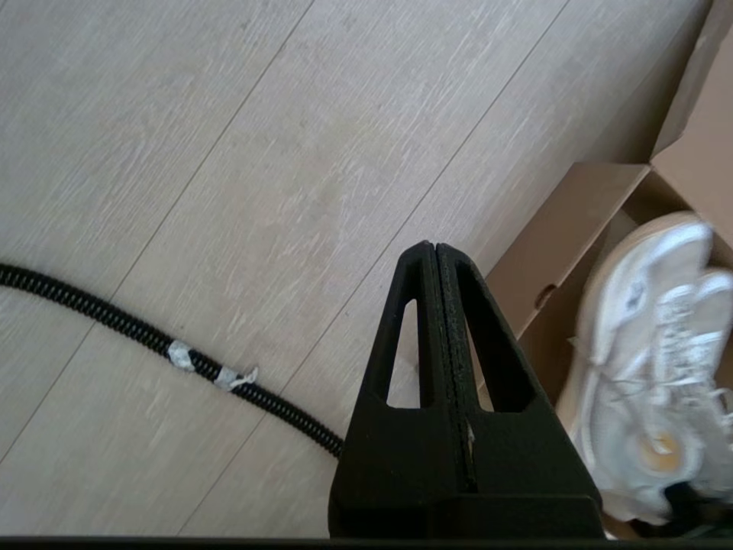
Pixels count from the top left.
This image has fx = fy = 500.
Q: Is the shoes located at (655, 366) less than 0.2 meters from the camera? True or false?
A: false
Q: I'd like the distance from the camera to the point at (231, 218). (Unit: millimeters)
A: 515 millimeters
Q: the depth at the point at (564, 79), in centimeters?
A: 53 centimeters
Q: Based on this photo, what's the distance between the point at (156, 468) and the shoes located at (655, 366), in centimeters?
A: 54 centimeters
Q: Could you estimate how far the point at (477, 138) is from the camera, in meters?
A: 0.53 meters
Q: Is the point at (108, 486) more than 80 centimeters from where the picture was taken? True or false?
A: false
